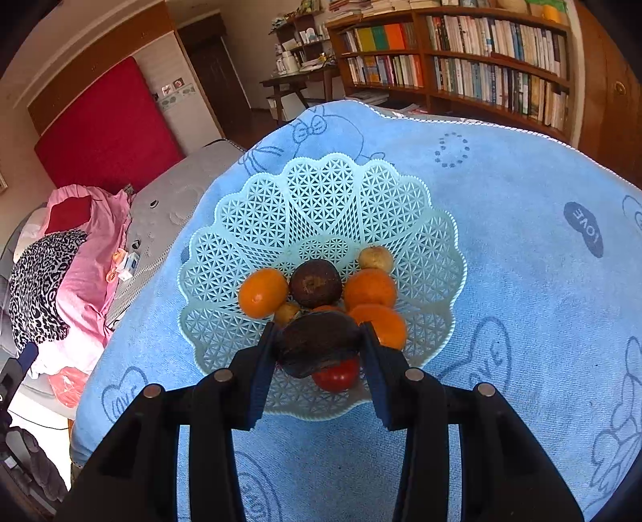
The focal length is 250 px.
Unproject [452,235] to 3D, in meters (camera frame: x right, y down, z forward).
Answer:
(0.093, -0.020, 0.154)

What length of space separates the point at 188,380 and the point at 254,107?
17.731 ft

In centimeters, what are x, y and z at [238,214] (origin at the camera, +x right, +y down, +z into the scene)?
(-7.8, -4.9, 22.8)

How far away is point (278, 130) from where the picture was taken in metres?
0.263

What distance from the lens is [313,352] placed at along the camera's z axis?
0.318 feet

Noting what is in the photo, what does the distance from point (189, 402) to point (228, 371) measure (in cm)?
1.9

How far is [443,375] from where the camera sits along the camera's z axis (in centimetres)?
14.3

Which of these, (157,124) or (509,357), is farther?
(157,124)

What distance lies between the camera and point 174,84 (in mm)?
2216

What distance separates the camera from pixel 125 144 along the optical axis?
6.564 feet

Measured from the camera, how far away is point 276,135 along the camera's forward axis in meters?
0.263

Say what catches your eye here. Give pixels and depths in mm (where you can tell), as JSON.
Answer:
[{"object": "pale mint lattice plastic basket", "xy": [321, 200], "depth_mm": 240}, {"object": "red fruit", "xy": [336, 375], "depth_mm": 131}, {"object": "small yellowish fruit", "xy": [287, 312]}, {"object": "dark brown oval fruit", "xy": [316, 341], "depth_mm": 97}]

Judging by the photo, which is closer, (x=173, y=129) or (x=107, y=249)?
(x=107, y=249)

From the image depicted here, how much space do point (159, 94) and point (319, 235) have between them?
11.954 feet

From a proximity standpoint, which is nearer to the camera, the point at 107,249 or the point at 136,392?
the point at 136,392

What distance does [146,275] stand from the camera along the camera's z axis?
0.932 metres

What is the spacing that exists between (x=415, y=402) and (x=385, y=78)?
72.39 inches

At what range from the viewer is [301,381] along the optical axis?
148 millimetres
